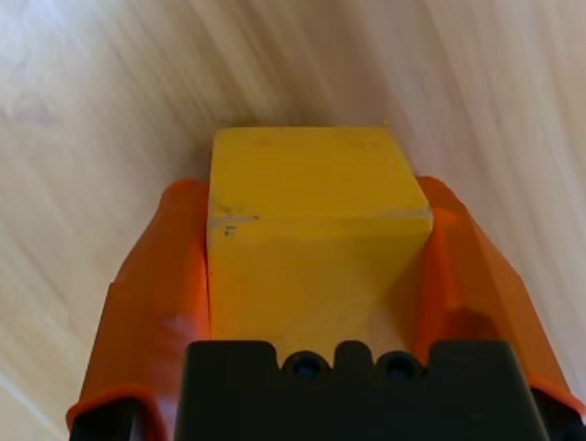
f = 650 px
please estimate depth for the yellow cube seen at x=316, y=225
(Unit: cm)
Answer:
11.7 cm
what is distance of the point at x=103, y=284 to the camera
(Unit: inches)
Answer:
6.5 in
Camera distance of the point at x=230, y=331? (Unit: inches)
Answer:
5.0 in
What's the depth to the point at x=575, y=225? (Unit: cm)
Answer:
18.3 cm
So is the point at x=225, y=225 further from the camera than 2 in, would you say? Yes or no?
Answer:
Yes
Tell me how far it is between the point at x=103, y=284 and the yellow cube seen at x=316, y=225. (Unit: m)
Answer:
0.074 m
